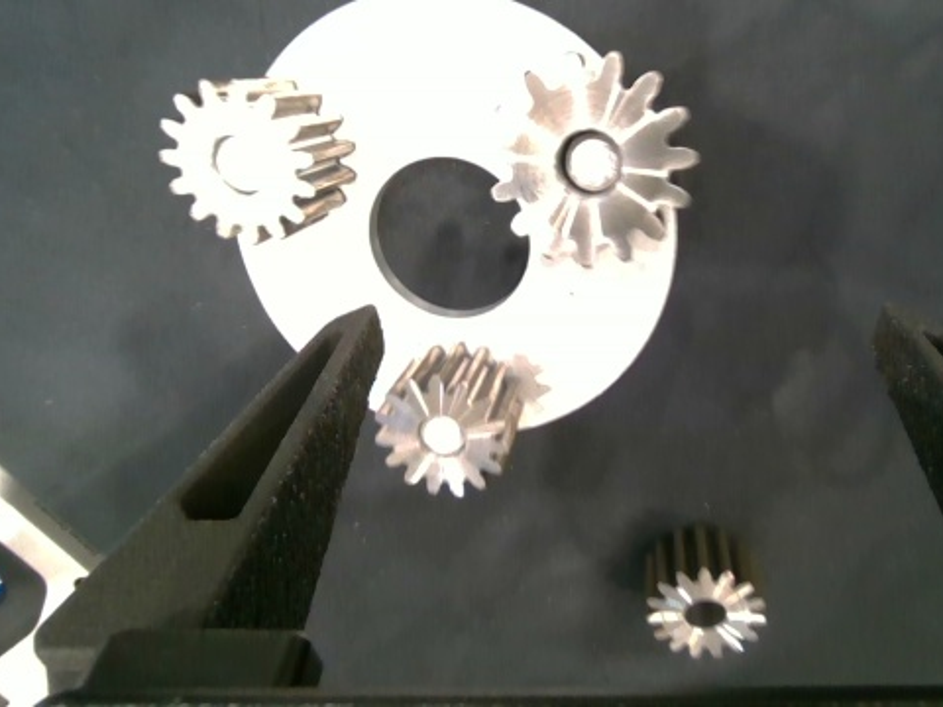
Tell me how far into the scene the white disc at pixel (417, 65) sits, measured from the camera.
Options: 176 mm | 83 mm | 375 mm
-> 176 mm
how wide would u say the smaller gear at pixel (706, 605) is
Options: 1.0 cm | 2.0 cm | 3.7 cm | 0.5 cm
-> 3.7 cm
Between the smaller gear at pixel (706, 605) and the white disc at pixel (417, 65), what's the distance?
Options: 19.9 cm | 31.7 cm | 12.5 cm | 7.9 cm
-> 19.9 cm
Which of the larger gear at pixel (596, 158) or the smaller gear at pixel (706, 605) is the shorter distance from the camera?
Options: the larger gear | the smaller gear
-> the larger gear
